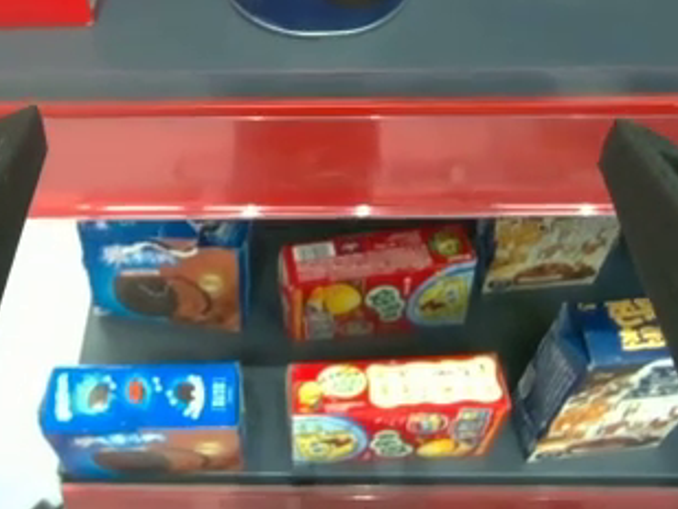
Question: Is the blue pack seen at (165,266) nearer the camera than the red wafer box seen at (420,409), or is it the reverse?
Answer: red wafer box

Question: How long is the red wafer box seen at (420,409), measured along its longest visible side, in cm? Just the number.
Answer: 14.4

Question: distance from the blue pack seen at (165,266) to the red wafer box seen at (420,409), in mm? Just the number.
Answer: 214

